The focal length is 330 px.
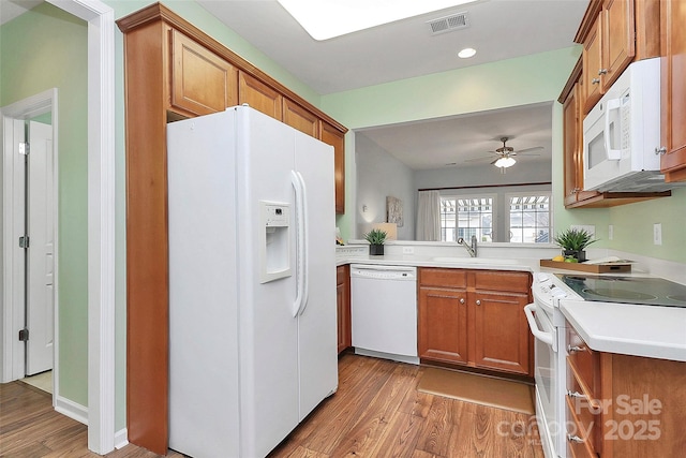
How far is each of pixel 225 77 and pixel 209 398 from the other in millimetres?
1797

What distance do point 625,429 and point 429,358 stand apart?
1.99 metres

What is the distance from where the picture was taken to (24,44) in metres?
2.30

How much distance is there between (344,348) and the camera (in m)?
2.93

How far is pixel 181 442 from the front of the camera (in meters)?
1.69

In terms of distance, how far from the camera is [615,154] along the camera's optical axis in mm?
1298

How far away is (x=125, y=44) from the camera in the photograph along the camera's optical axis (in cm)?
179

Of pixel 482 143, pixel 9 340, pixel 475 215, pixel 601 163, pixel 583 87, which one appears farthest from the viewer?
pixel 475 215

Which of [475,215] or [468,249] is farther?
[475,215]

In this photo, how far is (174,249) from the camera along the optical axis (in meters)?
1.70

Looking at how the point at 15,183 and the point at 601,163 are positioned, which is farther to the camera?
the point at 15,183

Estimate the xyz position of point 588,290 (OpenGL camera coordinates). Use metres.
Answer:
(1.08, -0.27, -1.47)

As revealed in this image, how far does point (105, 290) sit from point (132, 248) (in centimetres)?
24

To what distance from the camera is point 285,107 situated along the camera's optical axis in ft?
8.68

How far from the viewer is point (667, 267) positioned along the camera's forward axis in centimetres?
170

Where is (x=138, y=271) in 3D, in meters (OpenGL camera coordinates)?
(-1.08, -0.23, -1.77)

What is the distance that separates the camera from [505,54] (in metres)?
2.86

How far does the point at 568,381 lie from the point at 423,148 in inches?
193

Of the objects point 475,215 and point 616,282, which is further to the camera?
point 475,215

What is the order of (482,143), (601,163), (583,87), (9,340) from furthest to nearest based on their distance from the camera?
(482,143), (9,340), (583,87), (601,163)

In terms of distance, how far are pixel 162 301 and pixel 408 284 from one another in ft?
5.98

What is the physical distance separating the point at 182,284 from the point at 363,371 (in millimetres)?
1674

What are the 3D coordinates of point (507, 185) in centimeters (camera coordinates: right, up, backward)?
(337, 90, -682)
